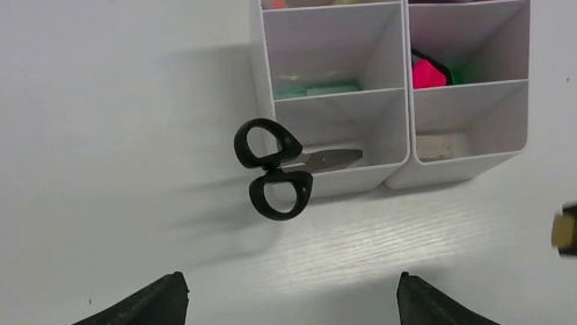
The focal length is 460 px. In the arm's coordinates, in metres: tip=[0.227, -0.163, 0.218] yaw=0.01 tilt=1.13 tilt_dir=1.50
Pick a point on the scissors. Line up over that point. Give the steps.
Scissors: pixel (290, 166)
Where the gripper would land: (253, 319)
Offset right in the picture ≈ 0.017 m
Offset up in the picture ≈ 0.095 m
Picture right, in the arm's axes = (cos(yaw), sin(yaw)) = (cos(0.01), sin(0.01)) = (1.000, 0.010)
Picture up, in the arm's axes = (-sin(yaw), cos(yaw)) = (-0.010, 1.000)
Move = offset right × picture right + offset up × picture up = 0.017 × (1.000, 0.010) + 0.095 × (-0.010, 1.000) = (0.016, 0.095) m
Goal = tip + move = (0.227, -0.163) + (0.016, 0.095) = (0.243, -0.068) m
Length of the move = √(0.016² + 0.095²) = 0.096 m
Lined up before moving (within 0.02 m)? 0.096 ≥ 0.02, so no
